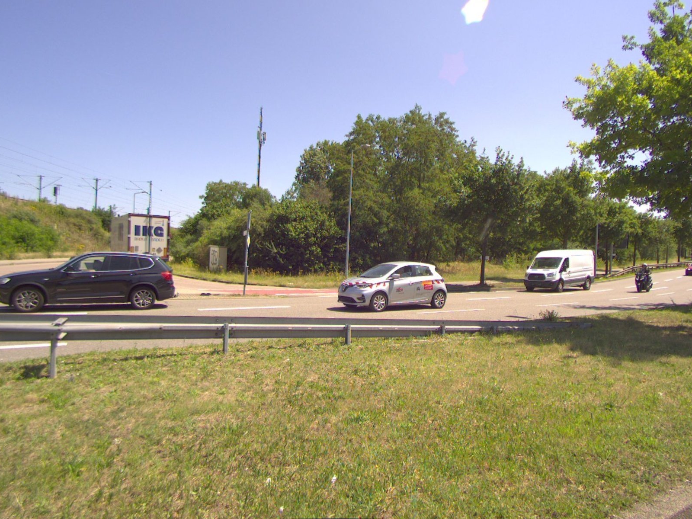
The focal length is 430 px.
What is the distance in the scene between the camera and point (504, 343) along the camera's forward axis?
7314 millimetres

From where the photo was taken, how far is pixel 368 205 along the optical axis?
33.6 meters

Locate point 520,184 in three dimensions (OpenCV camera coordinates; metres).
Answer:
(10.58, -4.36, 26.08)

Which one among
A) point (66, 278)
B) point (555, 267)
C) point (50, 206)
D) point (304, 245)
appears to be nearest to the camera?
point (66, 278)

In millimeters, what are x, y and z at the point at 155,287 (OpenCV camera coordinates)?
(-5758, 827, 12786)

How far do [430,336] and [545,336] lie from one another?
2.27 metres

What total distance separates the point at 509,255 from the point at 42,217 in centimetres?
5450

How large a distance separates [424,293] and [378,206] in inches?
758

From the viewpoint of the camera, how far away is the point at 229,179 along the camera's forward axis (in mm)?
49843

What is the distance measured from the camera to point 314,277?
27.7m

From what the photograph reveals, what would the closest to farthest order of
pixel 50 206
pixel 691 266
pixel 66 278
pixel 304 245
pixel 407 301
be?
pixel 66 278 → pixel 407 301 → pixel 304 245 → pixel 691 266 → pixel 50 206

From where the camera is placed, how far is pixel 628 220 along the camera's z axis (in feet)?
134

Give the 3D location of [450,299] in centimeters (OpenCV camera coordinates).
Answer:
(371, 138, 1519)

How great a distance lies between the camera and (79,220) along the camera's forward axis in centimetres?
5592

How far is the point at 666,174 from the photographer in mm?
8075

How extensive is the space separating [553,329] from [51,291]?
41.6ft

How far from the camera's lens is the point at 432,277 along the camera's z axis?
1473cm

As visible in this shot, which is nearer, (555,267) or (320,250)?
(555,267)

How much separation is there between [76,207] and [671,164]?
216ft

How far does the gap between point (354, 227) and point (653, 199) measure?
24.3m

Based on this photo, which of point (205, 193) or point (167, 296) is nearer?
point (167, 296)

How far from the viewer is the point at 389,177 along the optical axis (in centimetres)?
3872

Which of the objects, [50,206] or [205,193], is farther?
[50,206]
